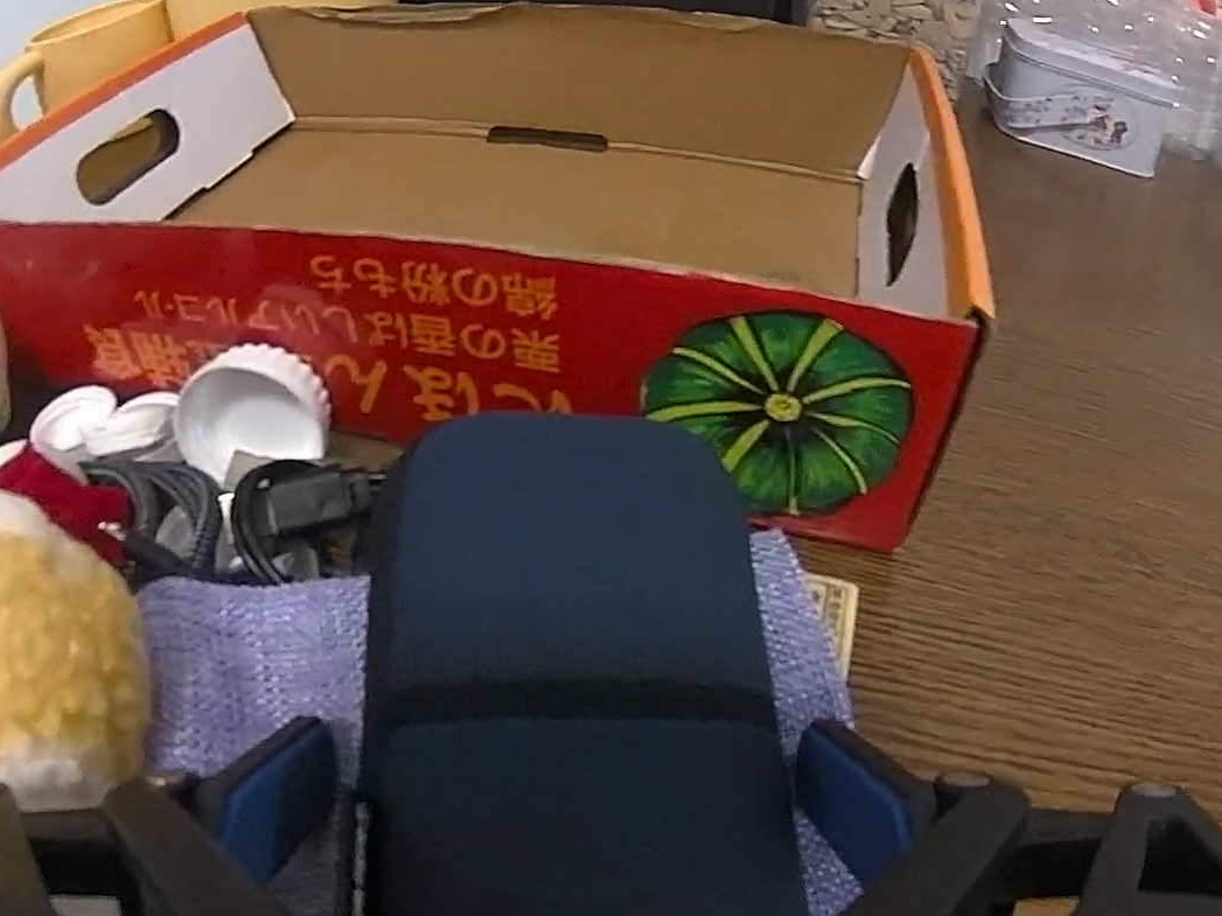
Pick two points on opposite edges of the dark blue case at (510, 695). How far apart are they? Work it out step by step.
Actual size: about 6.8 cm
Edge pixels: (365, 702), (772, 684)
Size in the image = sqrt((772 - 365)^2 + (702 - 684)^2) = 407 px
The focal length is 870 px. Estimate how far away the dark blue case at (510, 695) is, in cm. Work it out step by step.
Distance from the camera = focal length * actual size / size in the image = 870 * 6.8 / 407 = 14.5 cm
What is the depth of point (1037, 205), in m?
0.36
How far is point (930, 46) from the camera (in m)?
0.41
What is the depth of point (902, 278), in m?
0.23
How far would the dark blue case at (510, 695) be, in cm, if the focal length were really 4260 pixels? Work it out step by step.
Distance from the camera = focal length * actual size / size in the image = 4260 * 6.8 / 407 = 71.2 cm
